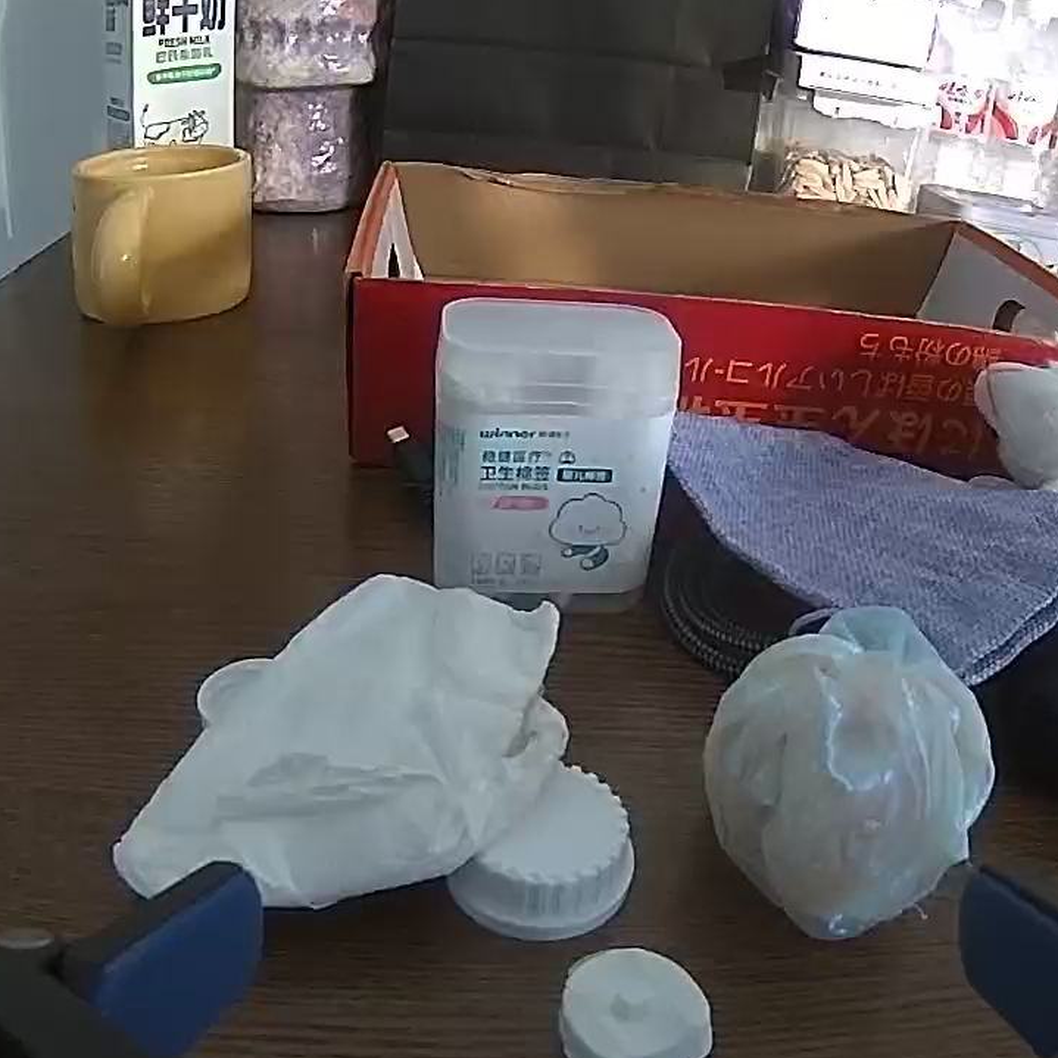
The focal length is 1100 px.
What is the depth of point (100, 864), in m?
0.220
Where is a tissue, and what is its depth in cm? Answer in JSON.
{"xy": [356, 754], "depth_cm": 22.2}
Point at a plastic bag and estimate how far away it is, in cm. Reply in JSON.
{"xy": [842, 783], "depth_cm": 20.4}
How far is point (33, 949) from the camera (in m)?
0.087
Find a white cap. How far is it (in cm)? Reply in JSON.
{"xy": [543, 871], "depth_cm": 21.5}
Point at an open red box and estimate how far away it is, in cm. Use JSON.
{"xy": [768, 327], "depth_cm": 37.4}
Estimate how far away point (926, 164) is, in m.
0.774
